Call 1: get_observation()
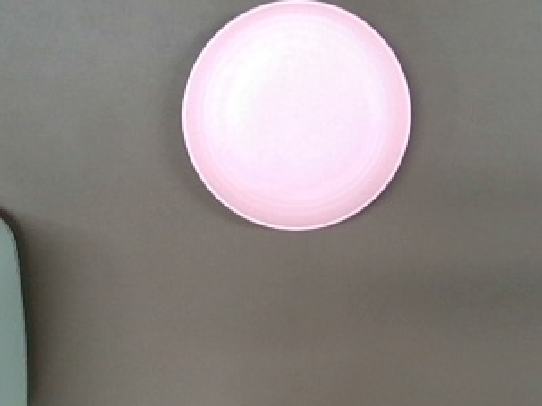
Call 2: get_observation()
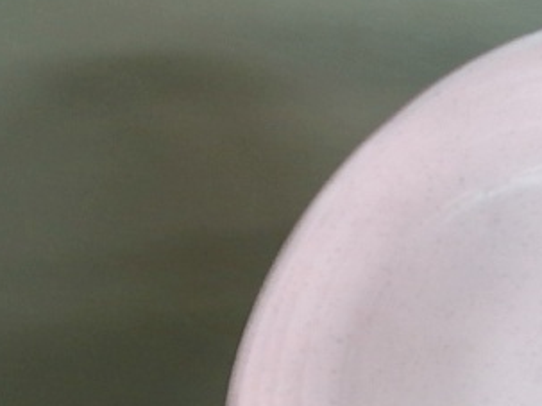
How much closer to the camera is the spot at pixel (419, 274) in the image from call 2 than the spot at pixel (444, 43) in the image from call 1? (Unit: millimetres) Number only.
436
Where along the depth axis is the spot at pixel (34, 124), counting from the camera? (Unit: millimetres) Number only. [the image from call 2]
287
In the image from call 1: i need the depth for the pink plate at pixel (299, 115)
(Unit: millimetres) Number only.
628
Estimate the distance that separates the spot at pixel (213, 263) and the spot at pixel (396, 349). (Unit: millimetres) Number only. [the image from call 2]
151
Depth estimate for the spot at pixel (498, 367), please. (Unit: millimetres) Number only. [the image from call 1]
665
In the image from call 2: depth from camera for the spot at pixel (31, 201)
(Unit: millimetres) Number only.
294
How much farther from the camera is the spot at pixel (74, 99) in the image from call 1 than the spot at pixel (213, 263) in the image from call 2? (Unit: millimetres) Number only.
308
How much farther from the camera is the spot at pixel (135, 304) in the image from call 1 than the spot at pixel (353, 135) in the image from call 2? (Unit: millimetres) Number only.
331
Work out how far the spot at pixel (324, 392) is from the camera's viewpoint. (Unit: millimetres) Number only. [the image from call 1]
673
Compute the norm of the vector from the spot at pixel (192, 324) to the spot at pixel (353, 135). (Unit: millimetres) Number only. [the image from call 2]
119
